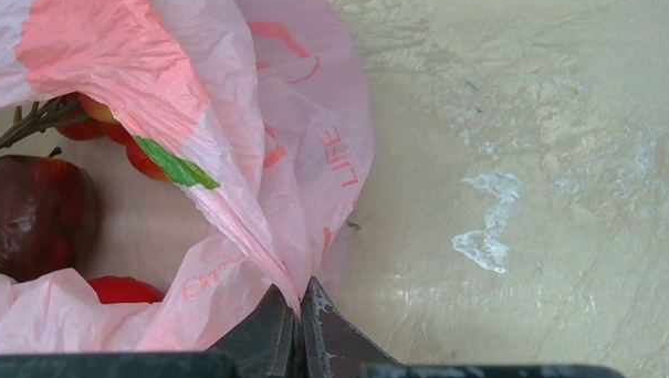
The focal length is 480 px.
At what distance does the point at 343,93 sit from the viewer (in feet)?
0.724

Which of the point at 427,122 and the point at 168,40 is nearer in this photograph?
the point at 168,40

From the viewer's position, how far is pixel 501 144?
0.956 feet

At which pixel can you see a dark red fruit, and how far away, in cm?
(30,216), 25.9 cm

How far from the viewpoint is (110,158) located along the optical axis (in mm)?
328

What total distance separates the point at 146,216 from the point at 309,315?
0.789 ft

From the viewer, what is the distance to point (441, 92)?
0.306 metres

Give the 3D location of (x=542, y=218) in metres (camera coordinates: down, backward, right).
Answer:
(0.017, -0.277, 0.117)

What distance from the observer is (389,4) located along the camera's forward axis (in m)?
0.328

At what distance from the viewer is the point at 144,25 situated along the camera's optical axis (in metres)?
0.121

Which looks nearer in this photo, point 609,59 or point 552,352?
point 552,352

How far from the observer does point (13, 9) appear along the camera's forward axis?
13.9cm

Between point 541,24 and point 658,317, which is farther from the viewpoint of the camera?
point 541,24

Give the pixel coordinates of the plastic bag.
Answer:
(104,33)

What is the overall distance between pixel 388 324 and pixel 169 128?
0.196 meters

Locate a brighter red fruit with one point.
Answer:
[121, 290]

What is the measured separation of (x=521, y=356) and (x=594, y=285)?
2.16 inches

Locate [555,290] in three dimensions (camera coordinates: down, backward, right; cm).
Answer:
(5.5, -26.5, 12.0)

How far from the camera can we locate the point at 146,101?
0.118m

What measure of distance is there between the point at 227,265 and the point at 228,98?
0.239ft
